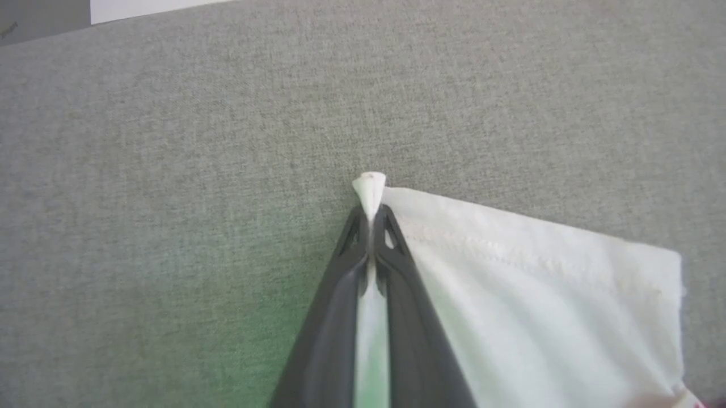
What distance separates the spot at (x=188, y=68) from the camera (centimeters)? No need to be exact. Reply in plain English. Estimated at 11 centimeters.
Give me the depth of the spot at (x=460, y=265). Give it in centimeters. No need to be exact. Reply in plain English. Approximately 10 centimeters.
Could you estimate how far the spot at (x=90, y=90) is from the camera (centimeters)? No need to be exact. Reply in plain English. It's about 11 centimeters away.
Let me know the depth of the spot at (x=622, y=50). Give it in centimeters. No need to be exact. Reply in plain English. Around 11 centimeters.
Tell me if the spot at (x=282, y=328) is nearer to the camera than 25 centimeters. (Y/N) Y
Please compute the straight-line distance between the spot at (x=460, y=265) and the spot at (x=90, y=90). Give it in centimeters. No need to be exact. Reply in plain English. Somewhere around 16 centimeters.
